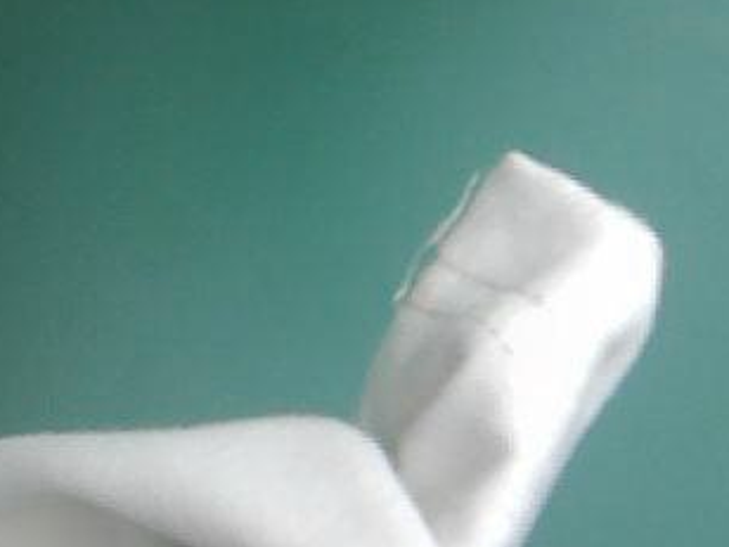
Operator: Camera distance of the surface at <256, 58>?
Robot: 362 millimeters
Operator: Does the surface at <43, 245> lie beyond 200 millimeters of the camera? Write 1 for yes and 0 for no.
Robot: 1
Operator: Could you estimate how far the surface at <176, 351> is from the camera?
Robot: 308 millimeters
